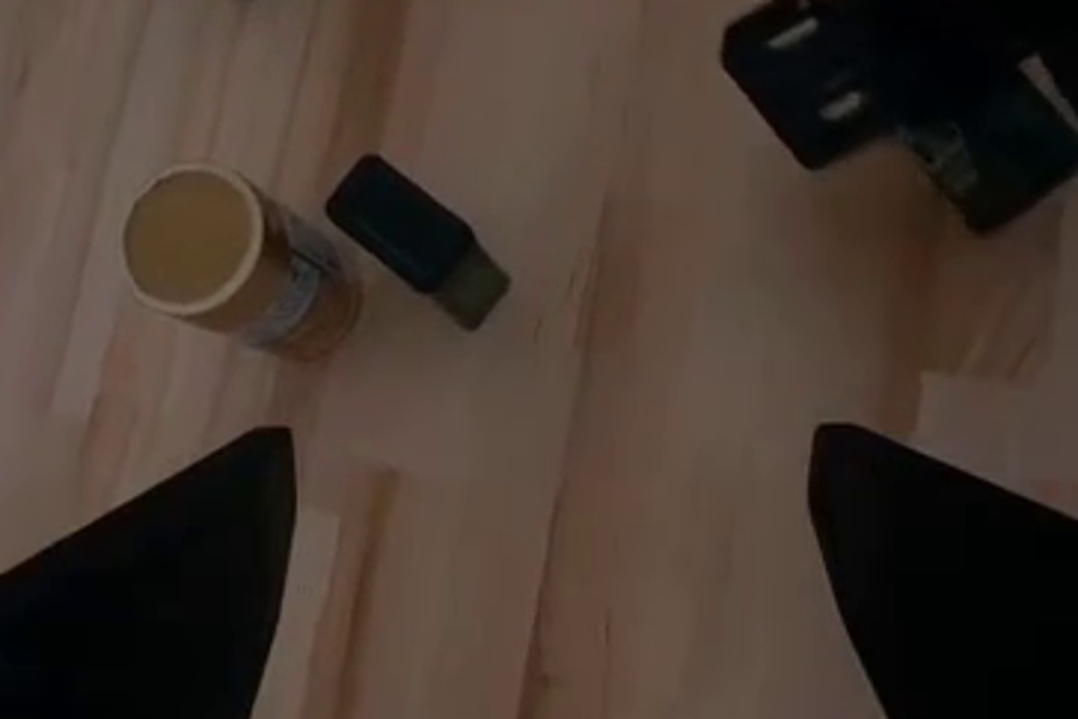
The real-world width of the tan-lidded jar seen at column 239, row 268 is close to 53 mm.
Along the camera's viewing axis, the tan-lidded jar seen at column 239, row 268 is 345 mm out.
